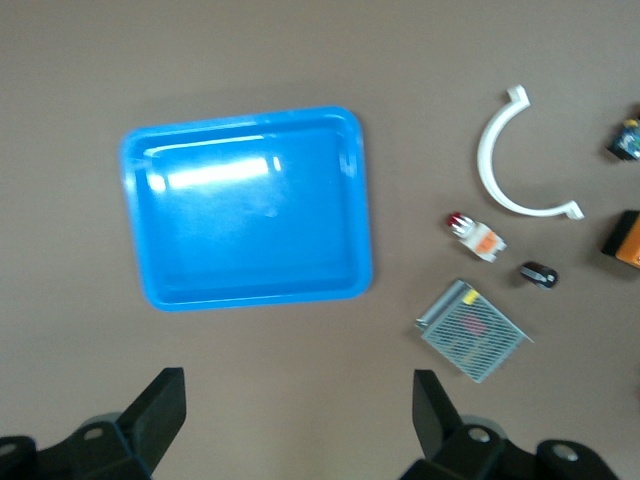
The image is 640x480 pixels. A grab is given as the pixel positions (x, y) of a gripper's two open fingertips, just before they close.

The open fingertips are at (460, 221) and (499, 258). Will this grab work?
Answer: No

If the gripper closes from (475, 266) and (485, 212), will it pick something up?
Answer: Yes

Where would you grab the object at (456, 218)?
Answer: [[458, 249], [484, 218]]

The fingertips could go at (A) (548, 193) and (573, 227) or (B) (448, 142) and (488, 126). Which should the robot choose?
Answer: A

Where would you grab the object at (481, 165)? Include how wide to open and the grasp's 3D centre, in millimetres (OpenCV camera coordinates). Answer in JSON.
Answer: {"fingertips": [[476, 188], [497, 177]], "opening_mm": 33, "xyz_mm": [230, -86, 542]}

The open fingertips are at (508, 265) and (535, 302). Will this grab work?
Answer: No

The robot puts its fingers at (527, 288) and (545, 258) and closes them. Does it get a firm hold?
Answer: Yes

